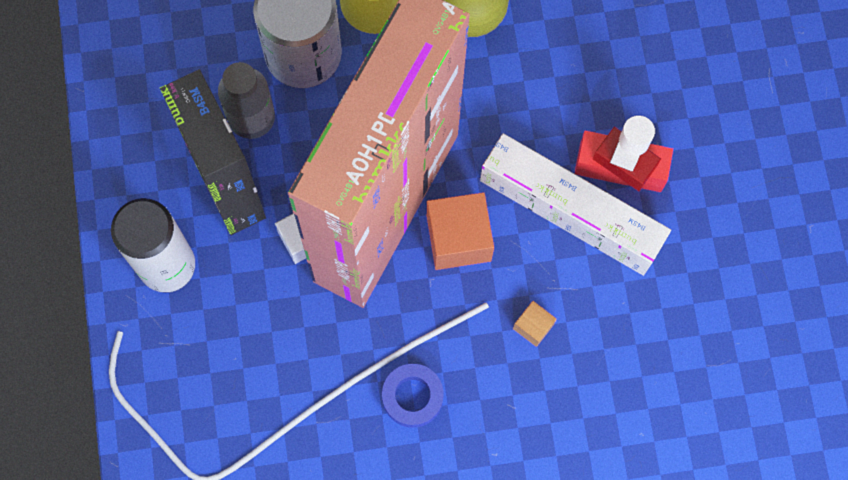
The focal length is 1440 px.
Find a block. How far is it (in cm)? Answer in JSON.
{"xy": [460, 231], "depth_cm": 129.7}
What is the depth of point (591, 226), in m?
1.303
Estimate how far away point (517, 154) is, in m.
1.320
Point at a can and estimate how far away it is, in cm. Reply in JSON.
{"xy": [299, 39], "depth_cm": 128.1}
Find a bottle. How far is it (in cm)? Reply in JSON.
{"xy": [246, 101], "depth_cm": 129.6}
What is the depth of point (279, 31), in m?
1.283
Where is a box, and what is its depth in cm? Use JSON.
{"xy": [382, 147], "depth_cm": 107.0}
